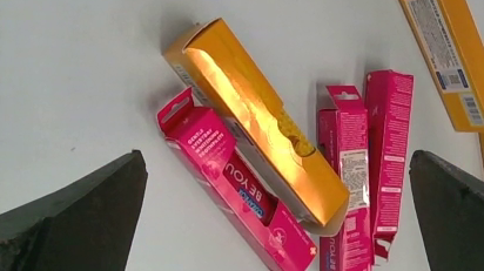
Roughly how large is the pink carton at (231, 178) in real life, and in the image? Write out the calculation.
True size ≈ 17.7 cm
Edge pixels: (170, 101), (304, 269)
Size in the image = √((304 − 170)² + (269 − 101)²) = 215 px
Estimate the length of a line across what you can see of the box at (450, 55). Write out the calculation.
True size ≈ 6.1 cm
Edge pixels: (427, 65), (482, 44)
Size in the image = √((482 − 427)² + (65 − 44)²) = 59 px
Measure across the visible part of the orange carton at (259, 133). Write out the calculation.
True size ≈ 4.8 cm
Edge pixels: (239, 149), (286, 112)
Size in the image = √((286 − 239)² + (149 − 112)²) = 60 px
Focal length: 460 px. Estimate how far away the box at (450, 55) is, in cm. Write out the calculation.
Distance = focal length × true size ÷ size in the image = 460 × 6.1 ÷ 59 = 47.6 cm
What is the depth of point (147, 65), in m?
0.349
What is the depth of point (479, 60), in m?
0.497
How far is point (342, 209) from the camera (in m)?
0.390
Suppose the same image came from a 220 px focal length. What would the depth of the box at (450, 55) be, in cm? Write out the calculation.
Distance = focal length × true size ÷ size in the image = 220 × 6.1 ÷ 59 = 22.7 cm
